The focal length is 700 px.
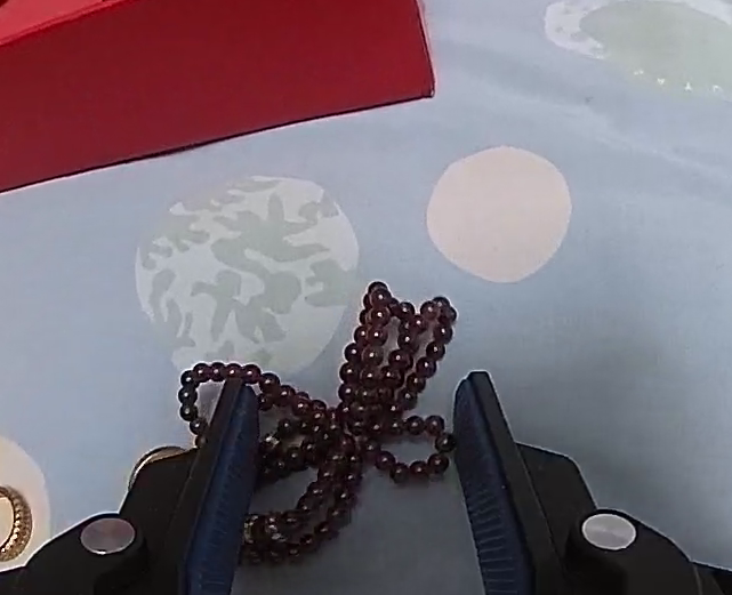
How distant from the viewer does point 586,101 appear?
0.483 ft

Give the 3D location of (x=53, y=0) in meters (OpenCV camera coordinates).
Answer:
(-0.110, -0.102, 0.215)

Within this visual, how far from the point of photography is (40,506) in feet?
0.453

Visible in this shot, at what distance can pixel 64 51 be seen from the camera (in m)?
0.132

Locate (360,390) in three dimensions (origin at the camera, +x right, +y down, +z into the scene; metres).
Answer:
(-0.001, 0.017, 0.131)

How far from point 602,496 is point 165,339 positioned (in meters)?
0.094

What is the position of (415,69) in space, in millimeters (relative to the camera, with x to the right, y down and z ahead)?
(11, -49, 148)

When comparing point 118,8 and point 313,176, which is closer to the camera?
point 118,8

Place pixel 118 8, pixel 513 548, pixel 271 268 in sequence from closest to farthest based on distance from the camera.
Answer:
1. pixel 513 548
2. pixel 118 8
3. pixel 271 268

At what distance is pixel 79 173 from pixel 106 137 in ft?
0.062

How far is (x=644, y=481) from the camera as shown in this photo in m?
0.113

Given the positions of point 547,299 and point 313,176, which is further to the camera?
point 313,176

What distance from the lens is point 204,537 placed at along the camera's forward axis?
8.5cm

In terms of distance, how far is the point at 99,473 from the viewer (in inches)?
5.46

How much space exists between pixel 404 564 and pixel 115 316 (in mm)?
84

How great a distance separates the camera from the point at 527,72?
6.09 inches

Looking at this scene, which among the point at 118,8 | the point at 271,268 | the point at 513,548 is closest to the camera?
the point at 513,548

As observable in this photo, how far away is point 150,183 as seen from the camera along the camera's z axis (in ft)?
0.548

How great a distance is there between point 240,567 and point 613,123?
0.118m

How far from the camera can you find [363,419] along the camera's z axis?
129mm

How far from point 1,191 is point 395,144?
4.36 inches

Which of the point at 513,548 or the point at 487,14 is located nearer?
the point at 513,548

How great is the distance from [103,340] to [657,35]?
0.484 feet
